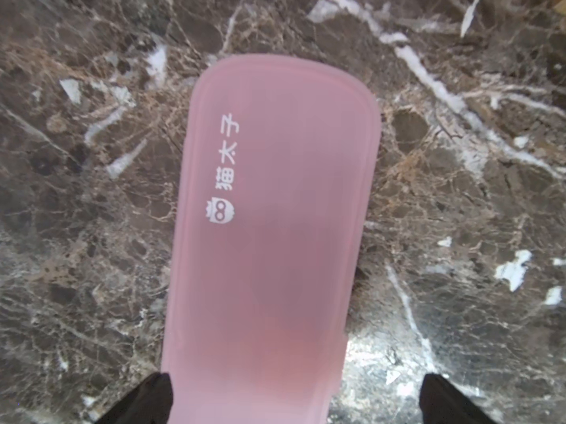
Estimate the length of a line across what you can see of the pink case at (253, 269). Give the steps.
Actual size: about 7.4 cm
Opposite edges: (172, 259), (351, 283)
Apparent size = sqrt((351 - 172)^2 + (283 - 259)^2) = 181 px
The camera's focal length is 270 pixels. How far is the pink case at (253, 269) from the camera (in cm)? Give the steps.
Distance from the camera = focal length * actual size / apparent size = 270 * 7.4 / 181 = 11.0 cm
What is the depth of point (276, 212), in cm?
10.4
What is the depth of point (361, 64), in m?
0.117
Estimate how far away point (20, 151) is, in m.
0.121
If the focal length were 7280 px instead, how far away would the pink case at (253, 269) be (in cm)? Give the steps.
Distance from the camera = focal length * actual size / apparent size = 7280 * 7.4 / 181 = 297.6 cm
